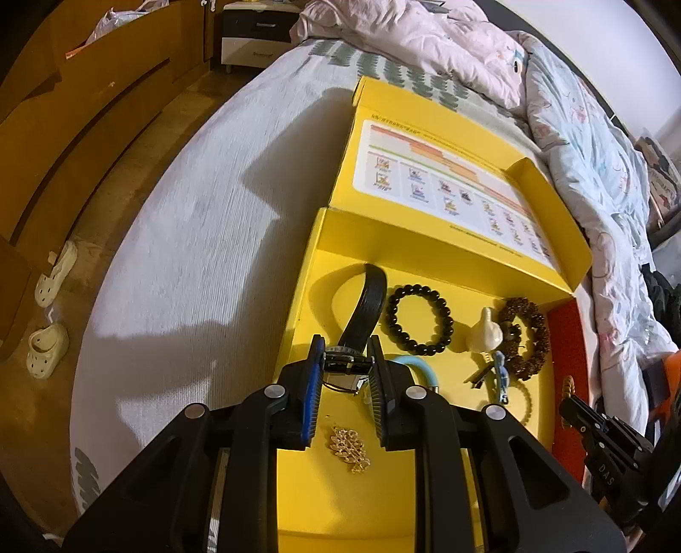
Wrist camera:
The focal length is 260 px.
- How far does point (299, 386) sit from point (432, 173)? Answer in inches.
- 10.6 inches.
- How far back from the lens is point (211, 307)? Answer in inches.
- 7.2 inches.
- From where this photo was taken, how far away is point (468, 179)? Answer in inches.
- 11.6 inches.
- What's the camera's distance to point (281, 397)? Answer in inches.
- 2.8 inches.
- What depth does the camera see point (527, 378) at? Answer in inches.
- 8.2 inches.
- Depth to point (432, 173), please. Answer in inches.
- 10.6 inches.
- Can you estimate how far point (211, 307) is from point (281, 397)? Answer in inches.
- 5.4 inches.
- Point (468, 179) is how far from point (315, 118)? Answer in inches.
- 8.4 inches.
